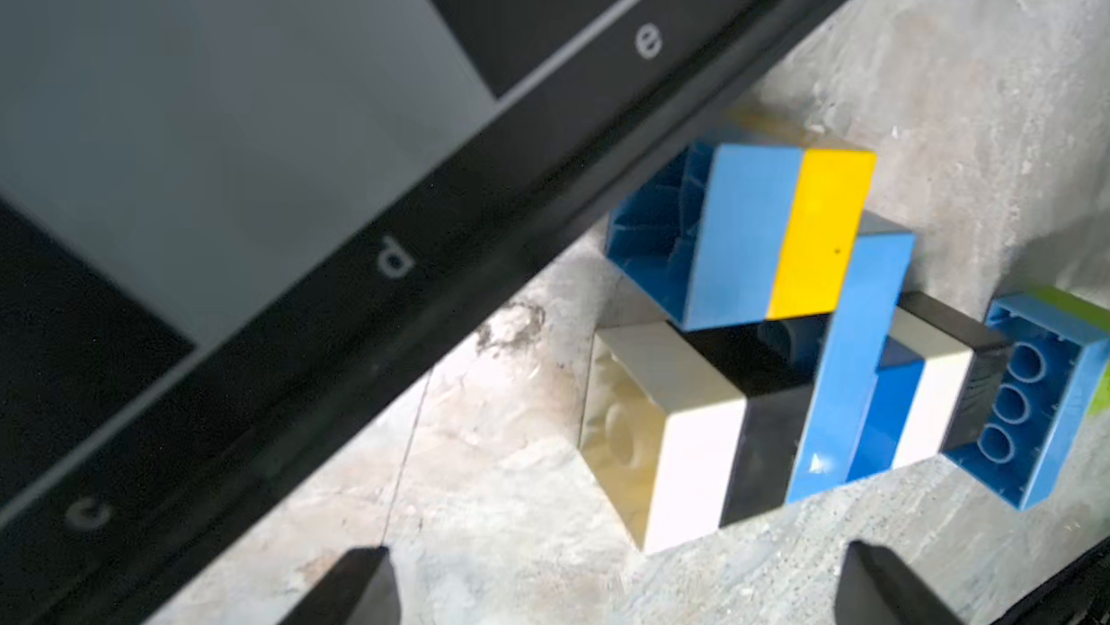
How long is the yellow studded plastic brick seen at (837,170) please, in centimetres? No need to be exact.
3
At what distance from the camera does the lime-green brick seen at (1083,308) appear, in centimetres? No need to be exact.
21
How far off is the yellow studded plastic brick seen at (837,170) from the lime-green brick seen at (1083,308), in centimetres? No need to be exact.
16
